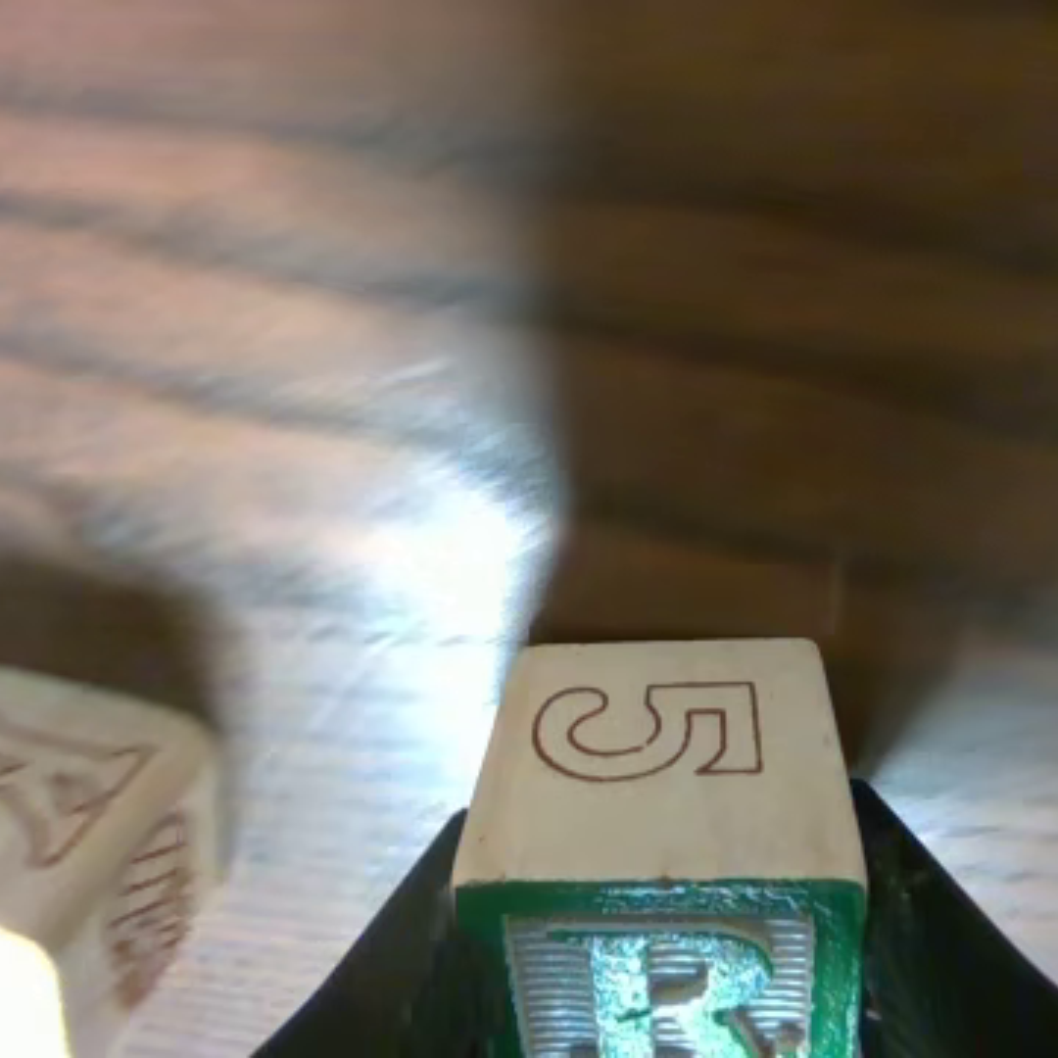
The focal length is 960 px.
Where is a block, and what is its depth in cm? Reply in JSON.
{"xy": [656, 880], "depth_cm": 7.2}
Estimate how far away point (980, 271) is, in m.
0.075
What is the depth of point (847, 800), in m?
0.078
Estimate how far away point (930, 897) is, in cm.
6.9
